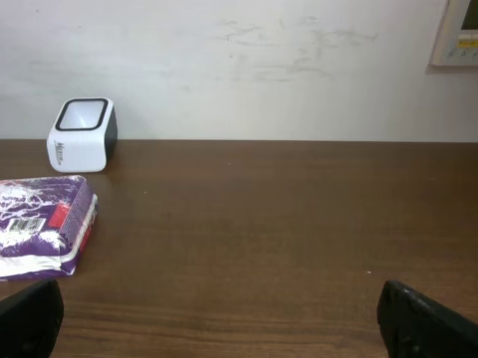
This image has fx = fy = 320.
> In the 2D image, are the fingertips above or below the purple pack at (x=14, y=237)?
below
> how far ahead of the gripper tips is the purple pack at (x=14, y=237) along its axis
6.9 inches
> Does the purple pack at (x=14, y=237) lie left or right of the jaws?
left
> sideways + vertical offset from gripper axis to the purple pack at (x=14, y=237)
left by 7.5 inches, down by 4.1 inches
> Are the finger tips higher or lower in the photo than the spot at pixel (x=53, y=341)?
higher
